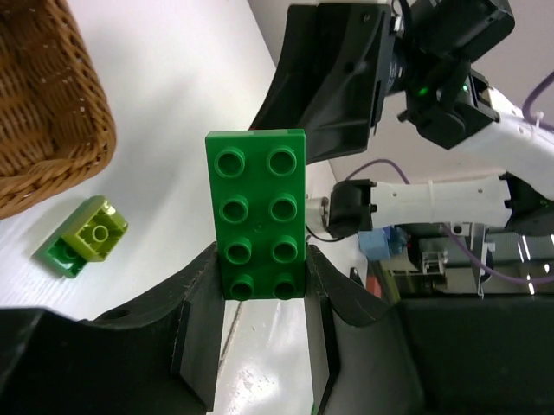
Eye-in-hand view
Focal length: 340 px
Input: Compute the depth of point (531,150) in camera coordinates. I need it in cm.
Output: 36.5 cm
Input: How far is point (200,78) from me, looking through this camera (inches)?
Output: 17.9 in
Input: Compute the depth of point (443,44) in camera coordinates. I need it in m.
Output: 0.275 m
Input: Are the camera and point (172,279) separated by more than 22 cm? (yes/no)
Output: no
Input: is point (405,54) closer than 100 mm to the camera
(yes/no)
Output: no
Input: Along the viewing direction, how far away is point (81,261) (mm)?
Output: 270 mm
